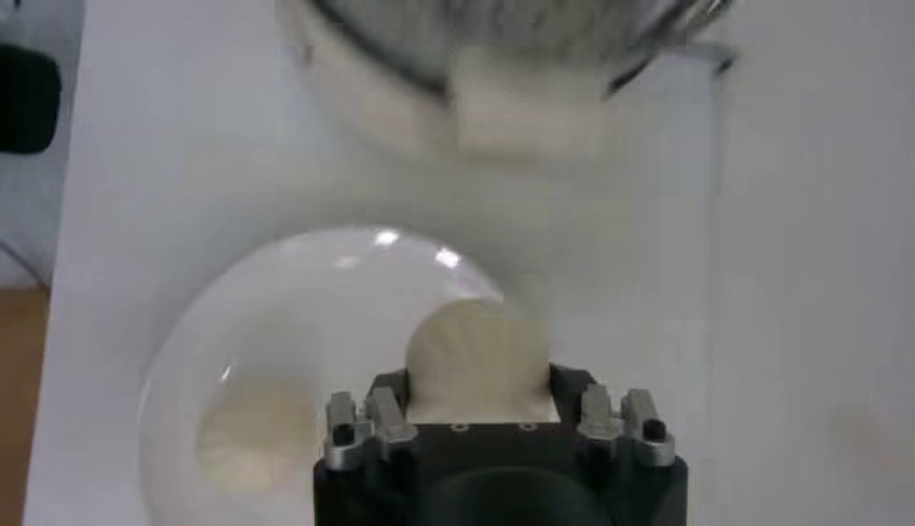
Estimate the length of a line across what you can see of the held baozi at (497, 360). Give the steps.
Actual span ~ 6.8 cm
Edges: (406, 362), (548, 359)
Apparent span = sqrt((548 - 406)**2 + (362 - 359)**2) = 142 px
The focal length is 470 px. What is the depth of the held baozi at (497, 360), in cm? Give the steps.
Depth = focal length * actual span / apparent span = 470 * 6.8 / 142 = 22.5 cm
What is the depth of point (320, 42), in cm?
30.1
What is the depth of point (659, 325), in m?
0.486
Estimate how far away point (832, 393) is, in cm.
55.1
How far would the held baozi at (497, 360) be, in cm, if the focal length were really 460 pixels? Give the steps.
Depth = focal length * actual span / apparent span = 460 * 6.8 / 142 = 22.0 cm
